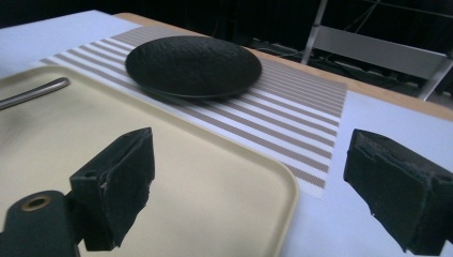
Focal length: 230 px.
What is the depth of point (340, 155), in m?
0.265
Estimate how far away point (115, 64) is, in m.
0.376
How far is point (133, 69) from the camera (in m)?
0.329
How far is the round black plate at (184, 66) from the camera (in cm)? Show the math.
True size ≈ 20.1 cm
Edge pixels: (126, 66), (261, 66)
Apparent size = 261 - 126 = 135 px
Depth = focal length × true size / apparent size = 230 × 20.1 / 135 = 34.2 cm
